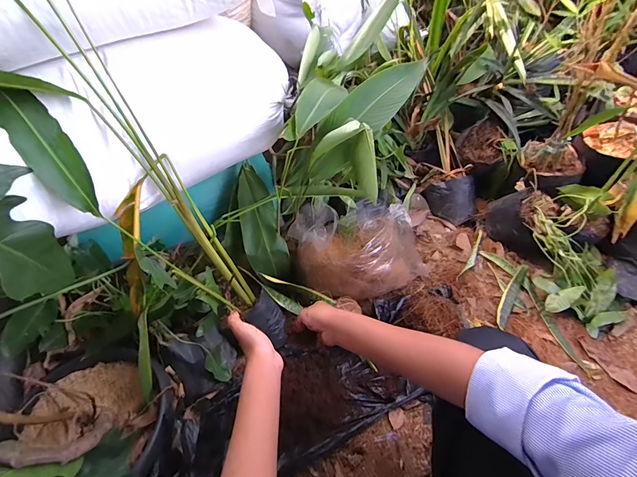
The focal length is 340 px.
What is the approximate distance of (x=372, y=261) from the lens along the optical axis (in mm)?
875

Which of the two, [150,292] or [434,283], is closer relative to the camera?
[150,292]

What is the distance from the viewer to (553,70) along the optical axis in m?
1.08

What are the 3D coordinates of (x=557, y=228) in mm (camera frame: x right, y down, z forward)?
(639, -27, 912)

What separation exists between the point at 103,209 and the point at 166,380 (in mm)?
415

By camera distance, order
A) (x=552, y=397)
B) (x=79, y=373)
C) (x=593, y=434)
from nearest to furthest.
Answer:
(x=593, y=434) < (x=552, y=397) < (x=79, y=373)

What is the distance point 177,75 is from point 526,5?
55.07 inches

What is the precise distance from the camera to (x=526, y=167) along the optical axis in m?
1.04

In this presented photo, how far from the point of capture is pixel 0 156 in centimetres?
49.4

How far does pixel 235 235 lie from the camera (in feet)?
2.96

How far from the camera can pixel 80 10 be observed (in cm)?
51.6

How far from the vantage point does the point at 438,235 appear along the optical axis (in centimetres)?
111.4

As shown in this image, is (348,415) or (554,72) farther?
(554,72)

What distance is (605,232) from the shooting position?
38.77 inches

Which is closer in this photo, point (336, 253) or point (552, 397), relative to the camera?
point (552, 397)

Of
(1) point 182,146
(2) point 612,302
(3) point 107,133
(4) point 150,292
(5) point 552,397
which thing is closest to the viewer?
(5) point 552,397

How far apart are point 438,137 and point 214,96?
2.479 ft

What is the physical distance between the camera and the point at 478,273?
1.02 metres

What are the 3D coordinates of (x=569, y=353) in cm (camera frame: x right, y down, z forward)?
(63.6, 29.2, 86.4)

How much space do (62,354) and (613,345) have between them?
4.564 ft

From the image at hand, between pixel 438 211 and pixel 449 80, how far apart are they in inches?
16.12

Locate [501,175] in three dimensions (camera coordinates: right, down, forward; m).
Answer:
(0.601, -0.209, 1.122)

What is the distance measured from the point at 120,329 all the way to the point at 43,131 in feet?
1.70
